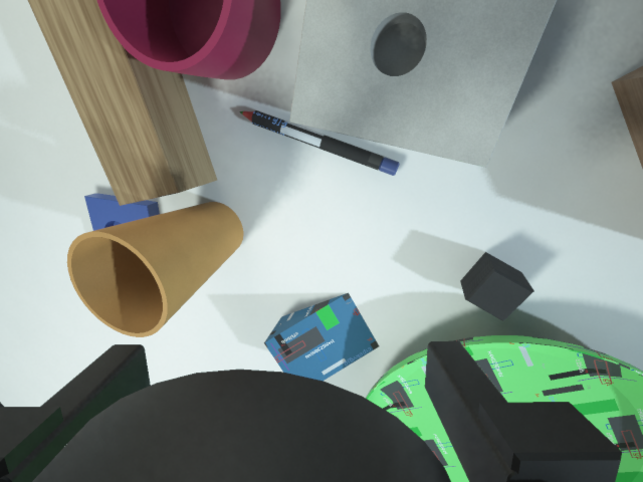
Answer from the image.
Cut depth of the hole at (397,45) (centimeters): 1.7
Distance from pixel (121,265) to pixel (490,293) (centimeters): 24.3
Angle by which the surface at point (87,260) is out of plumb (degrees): 6
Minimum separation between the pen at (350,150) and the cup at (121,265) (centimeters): 7.0
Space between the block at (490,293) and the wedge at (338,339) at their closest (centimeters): 8.3
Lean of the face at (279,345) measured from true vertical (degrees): 63
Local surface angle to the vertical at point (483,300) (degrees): 89
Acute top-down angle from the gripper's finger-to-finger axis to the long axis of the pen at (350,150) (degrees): 18
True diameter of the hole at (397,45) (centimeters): 2.5
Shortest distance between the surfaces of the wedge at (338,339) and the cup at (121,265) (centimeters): 6.9
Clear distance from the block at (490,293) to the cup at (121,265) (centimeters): 17.1
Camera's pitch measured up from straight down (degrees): 27
